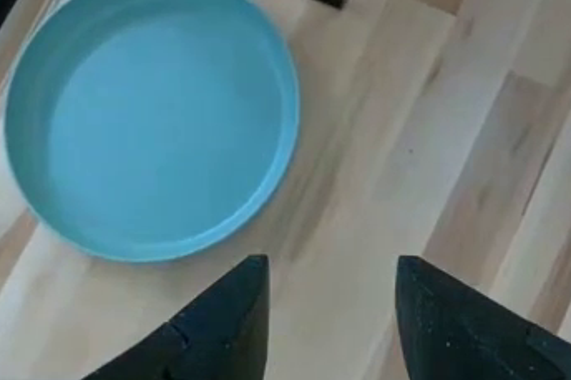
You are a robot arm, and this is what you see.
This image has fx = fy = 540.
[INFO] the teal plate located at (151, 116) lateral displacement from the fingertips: left 4.0 inches
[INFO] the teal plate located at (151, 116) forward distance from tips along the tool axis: 9.6 inches
